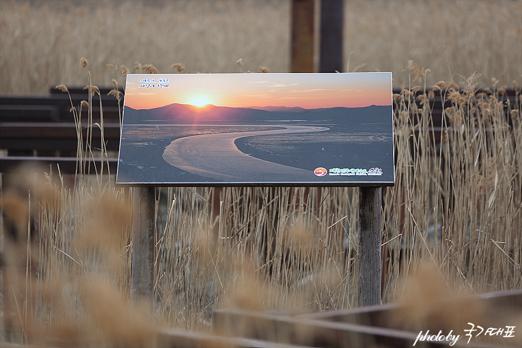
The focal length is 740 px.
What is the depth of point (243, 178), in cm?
307.7
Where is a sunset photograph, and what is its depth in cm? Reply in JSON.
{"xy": [257, 130], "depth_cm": 320.4}
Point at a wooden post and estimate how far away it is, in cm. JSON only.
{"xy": [370, 246], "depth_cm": 329.4}
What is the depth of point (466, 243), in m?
3.786
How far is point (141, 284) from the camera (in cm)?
323.0
